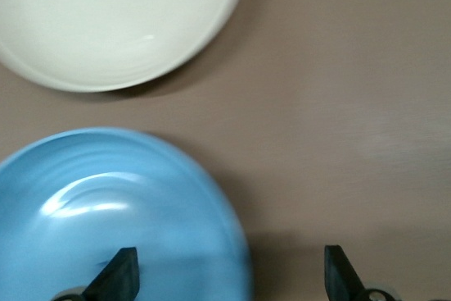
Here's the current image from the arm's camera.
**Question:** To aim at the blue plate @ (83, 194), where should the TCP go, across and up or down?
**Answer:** left: 108 millimeters / up: 11 millimeters

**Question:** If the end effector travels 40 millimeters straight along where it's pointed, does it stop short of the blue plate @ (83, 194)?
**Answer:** yes

